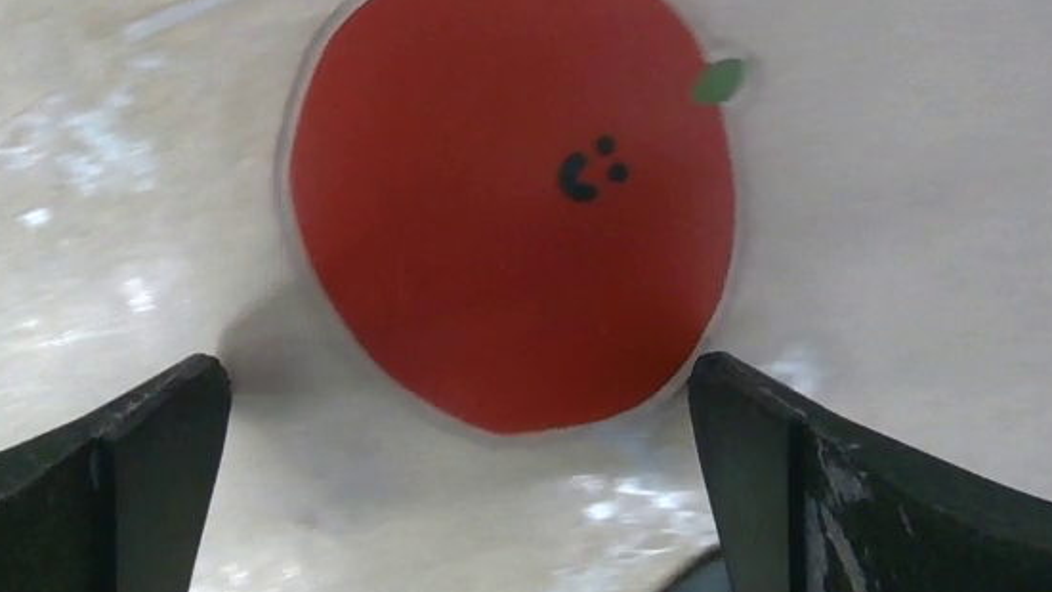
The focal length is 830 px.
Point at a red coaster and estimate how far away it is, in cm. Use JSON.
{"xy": [508, 159], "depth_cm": 14.2}
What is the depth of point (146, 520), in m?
0.111
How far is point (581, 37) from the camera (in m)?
0.137
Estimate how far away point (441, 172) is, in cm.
14.2
